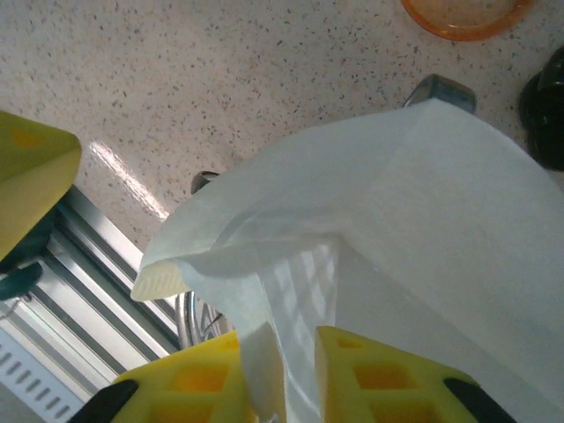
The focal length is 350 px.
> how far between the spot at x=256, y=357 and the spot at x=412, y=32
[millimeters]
252
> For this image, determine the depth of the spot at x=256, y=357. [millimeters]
73
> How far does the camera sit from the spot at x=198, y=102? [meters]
0.254
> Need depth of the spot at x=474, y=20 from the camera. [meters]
0.239
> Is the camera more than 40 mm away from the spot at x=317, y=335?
Yes
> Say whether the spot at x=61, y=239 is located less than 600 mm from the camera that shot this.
Yes
